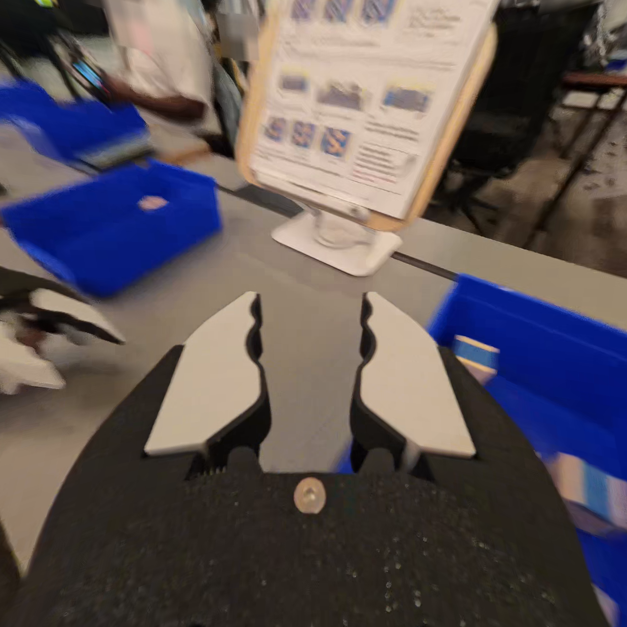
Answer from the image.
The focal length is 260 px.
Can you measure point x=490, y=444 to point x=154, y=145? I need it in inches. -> It's about 45.5 in.
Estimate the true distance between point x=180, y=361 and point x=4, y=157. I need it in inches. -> They're about 50.4 in apart.
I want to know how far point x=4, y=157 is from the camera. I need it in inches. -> 32.3 in.
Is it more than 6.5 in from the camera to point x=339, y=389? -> Yes
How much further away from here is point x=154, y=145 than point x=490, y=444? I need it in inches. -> 32.0 in farther.
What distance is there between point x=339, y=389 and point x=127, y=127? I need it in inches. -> Somewhere around 43.3 in.
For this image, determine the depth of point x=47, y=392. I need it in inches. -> Maybe 12.6 in.
